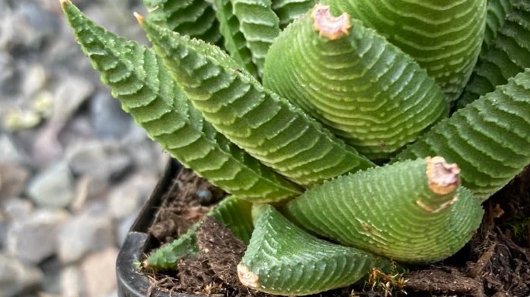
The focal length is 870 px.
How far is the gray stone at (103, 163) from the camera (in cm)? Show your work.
Edges: (65, 159), (133, 162)
Actual size ≈ 2.4 cm
Size in the image = √((133 - 65)² + (162 - 159)²) = 68 px
Distance from the camera = focal length · actual size / size in the image = 870 · 2.4 / 68 = 30.7 cm
